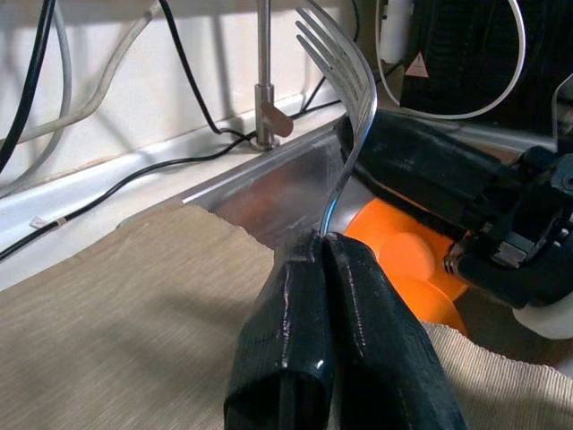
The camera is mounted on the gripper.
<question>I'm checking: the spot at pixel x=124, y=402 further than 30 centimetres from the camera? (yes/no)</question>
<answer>No.</answer>
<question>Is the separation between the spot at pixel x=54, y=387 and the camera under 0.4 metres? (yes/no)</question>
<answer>Yes.</answer>
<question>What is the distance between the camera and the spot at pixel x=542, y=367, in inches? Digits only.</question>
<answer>8.3</answer>
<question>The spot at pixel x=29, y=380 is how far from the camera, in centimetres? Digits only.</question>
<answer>22.9</answer>
